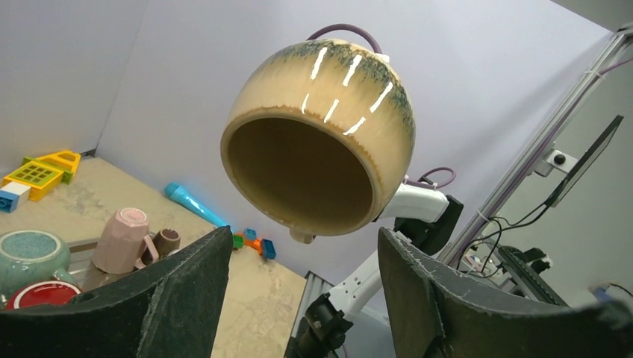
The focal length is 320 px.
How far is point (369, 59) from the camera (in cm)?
15.2
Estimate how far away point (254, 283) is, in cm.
80.2
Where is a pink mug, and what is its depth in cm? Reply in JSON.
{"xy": [124, 242], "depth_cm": 58.9}
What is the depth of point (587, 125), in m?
2.165
